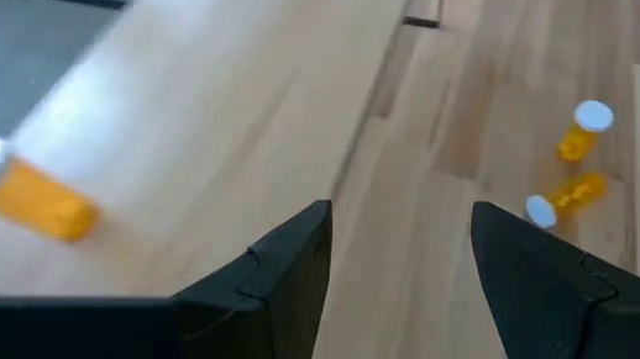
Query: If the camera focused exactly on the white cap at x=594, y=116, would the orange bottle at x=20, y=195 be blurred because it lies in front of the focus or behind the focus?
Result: in front of the focus
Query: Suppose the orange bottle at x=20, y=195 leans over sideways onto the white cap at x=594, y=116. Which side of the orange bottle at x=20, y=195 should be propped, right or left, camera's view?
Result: right
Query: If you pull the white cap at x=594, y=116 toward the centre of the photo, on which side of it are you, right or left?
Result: left
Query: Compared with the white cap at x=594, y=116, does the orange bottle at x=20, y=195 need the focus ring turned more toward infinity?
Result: no
